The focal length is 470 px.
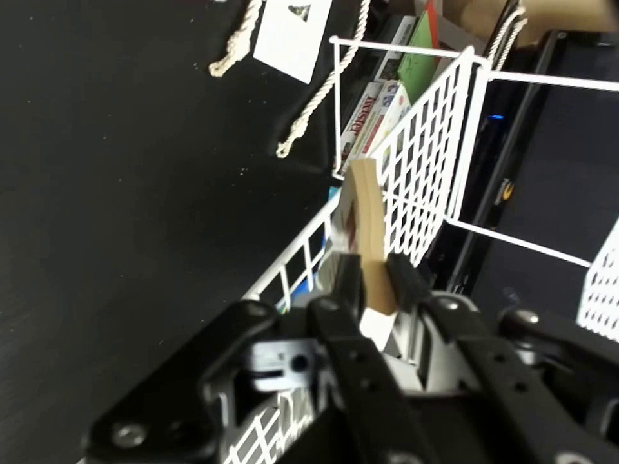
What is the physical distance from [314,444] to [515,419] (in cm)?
3.4

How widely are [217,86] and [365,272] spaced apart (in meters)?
0.361

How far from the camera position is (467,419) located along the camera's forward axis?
0.296 feet

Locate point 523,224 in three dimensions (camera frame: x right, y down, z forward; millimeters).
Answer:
(477, -16, 1090)

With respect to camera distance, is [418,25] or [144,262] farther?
[418,25]

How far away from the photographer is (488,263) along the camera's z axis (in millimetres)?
1064

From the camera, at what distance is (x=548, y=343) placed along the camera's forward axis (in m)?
0.114

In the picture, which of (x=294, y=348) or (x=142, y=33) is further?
(x=142, y=33)

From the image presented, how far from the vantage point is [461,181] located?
60.8 cm

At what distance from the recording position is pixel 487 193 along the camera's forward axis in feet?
3.644

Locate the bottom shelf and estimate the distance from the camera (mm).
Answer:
(425, 167), 504 mm

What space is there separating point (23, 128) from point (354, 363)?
31.0 cm

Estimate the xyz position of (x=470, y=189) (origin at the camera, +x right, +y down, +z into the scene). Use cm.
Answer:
(38.0, -10.0, 115.0)

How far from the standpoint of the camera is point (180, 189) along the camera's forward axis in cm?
46.9

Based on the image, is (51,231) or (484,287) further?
(484,287)

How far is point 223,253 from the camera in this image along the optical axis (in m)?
0.575

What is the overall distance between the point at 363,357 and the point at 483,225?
1069mm

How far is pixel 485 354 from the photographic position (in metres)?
0.100
